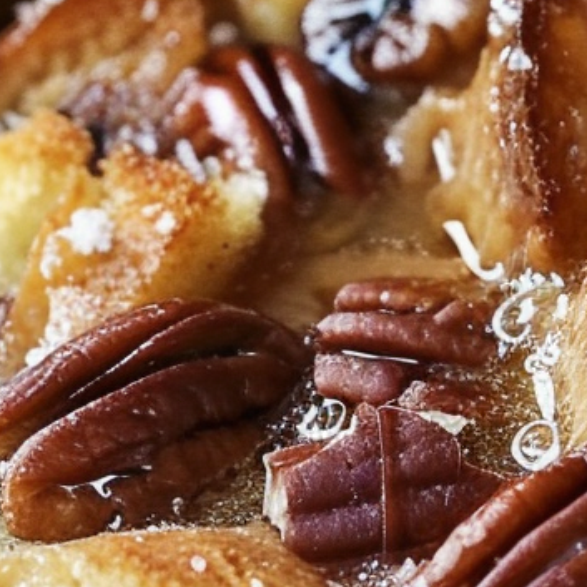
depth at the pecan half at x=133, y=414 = 9.8 inches
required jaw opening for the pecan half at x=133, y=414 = 0.6 inches
